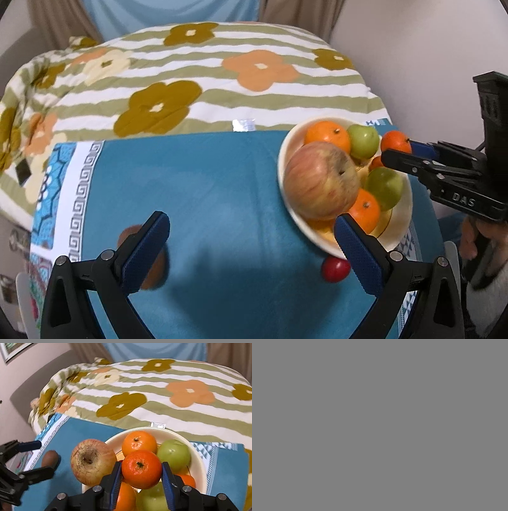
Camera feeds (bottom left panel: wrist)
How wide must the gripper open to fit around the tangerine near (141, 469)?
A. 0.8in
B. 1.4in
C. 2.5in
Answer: B
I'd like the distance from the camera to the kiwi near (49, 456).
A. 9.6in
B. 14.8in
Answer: A
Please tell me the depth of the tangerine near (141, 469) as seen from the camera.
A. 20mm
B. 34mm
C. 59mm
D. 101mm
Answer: D
